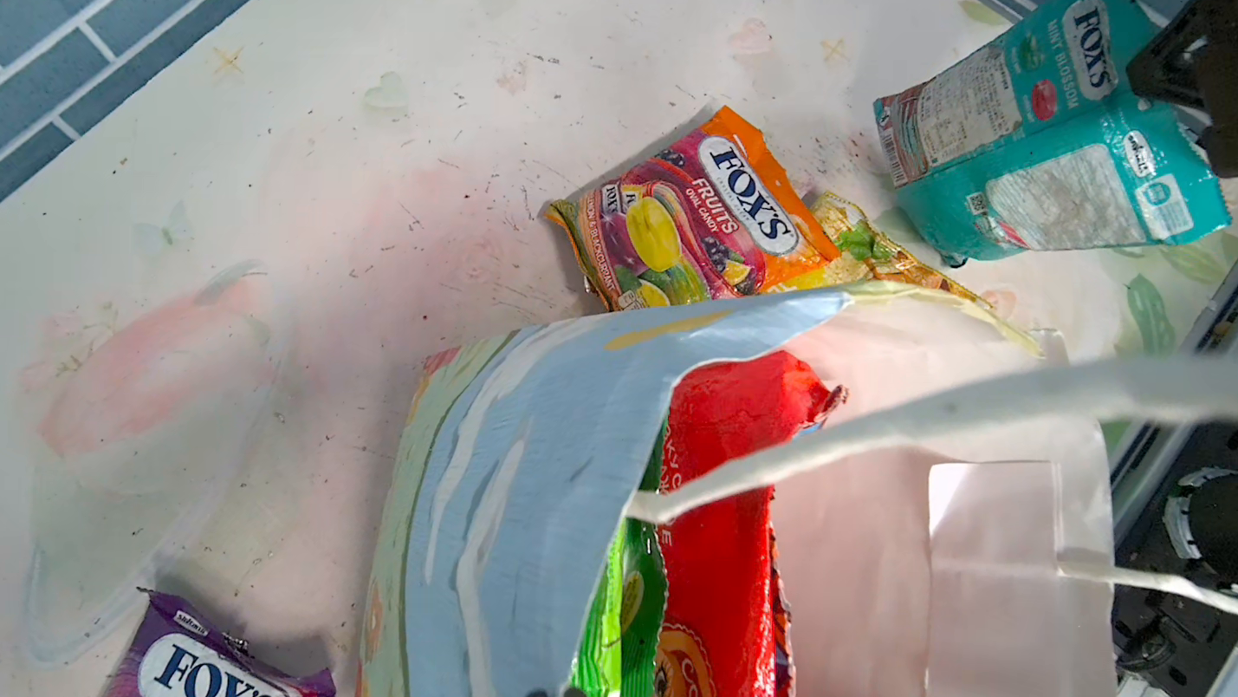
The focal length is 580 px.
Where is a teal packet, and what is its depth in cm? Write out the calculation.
Position in the image: (1033, 159)
Edge pixels: (900, 206), (1152, 101)
Span in pixels = sqrt((1152 - 900)^2 + (206 - 101)^2) = 273 px
Real span ≈ 14.5 cm
Distance from the camera = focal length * real span / span in pixels = 580 * 14.5 / 273 = 30.8 cm
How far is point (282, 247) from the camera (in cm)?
42.6
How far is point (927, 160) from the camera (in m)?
0.37
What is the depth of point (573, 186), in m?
0.43
